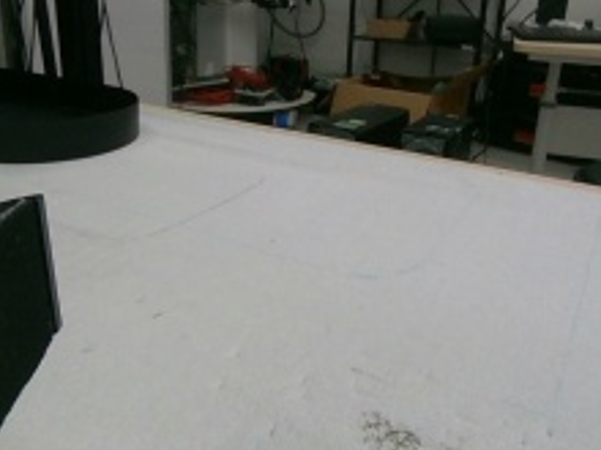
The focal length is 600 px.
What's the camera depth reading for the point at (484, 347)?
about 23.5 centimeters
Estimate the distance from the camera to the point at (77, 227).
about 32.2 centimeters
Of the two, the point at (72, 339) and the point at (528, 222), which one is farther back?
the point at (528, 222)
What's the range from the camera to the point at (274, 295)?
about 26.4 centimeters
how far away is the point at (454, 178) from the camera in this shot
about 41.8 centimeters
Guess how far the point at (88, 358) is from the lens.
about 21.6 centimeters
